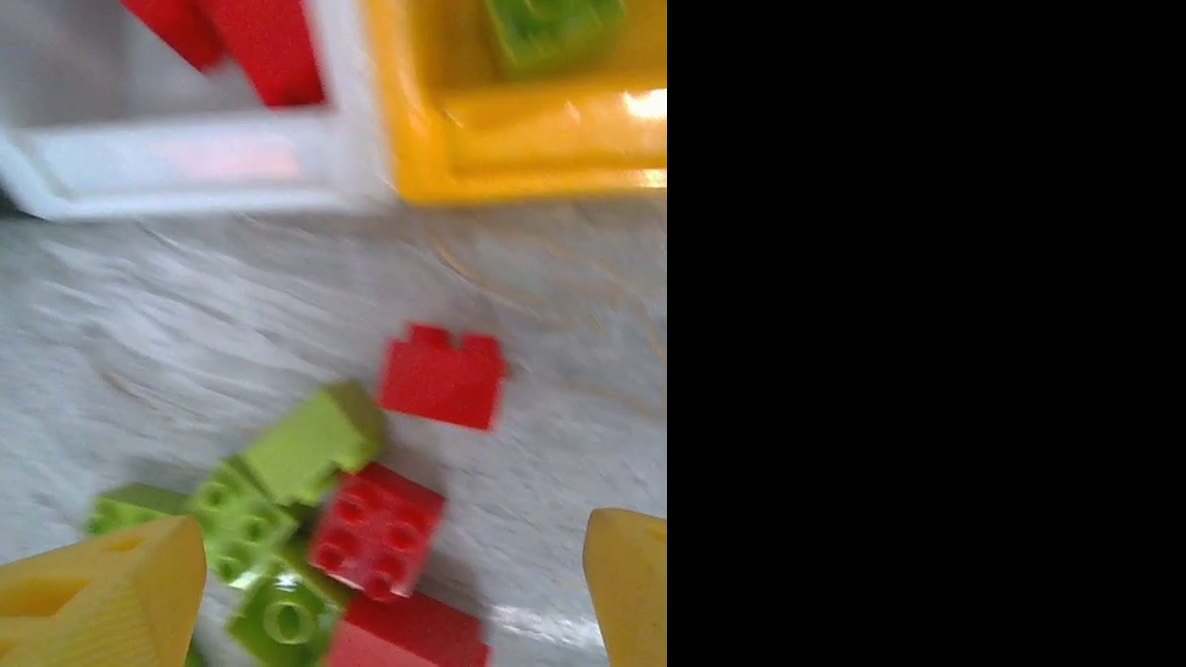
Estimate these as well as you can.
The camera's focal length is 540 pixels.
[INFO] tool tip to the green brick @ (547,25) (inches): 5.3
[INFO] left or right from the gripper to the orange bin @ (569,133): right
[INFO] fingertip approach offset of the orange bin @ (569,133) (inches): 2.6
